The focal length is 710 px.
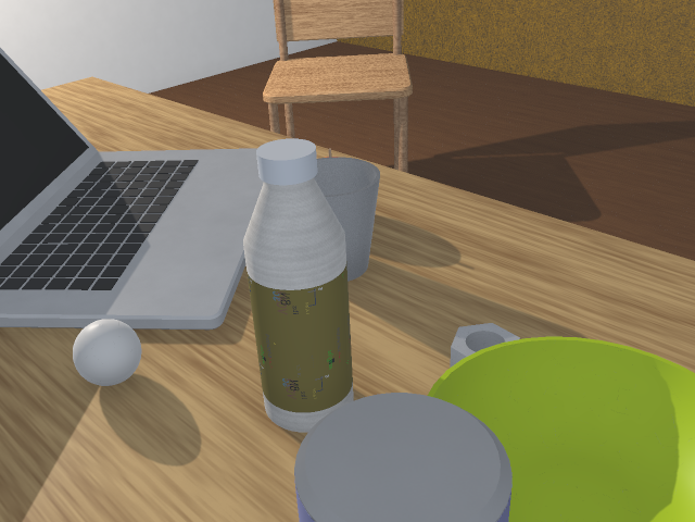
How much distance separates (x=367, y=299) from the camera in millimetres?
531

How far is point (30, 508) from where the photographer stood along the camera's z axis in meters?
0.37

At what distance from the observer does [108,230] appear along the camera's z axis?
0.62 meters

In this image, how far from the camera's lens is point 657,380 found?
38.5 centimetres

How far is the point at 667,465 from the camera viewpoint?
1.208ft

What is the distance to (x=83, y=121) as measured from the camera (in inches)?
37.16

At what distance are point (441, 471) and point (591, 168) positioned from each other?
257.1 centimetres

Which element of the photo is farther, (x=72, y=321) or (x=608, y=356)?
(x=72, y=321)

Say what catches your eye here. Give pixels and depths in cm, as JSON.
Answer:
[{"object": "bottle", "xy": [298, 289], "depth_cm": 36.3}, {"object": "laptop", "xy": [28, 197], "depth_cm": 66.8}, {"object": "ball", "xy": [106, 352], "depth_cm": 43.0}]

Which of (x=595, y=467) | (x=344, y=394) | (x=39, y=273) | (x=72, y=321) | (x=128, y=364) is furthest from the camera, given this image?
(x=39, y=273)

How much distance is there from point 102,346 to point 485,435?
0.27m

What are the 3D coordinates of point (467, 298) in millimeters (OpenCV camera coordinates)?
(88, 28, 527)

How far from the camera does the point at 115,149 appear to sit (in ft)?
2.76

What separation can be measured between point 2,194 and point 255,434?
1.270 feet

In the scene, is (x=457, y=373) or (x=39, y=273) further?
(x=39, y=273)

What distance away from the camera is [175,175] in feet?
2.38

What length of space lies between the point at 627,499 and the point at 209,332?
0.29 metres

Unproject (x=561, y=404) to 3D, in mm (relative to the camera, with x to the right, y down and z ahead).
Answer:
(119, 80, 402)
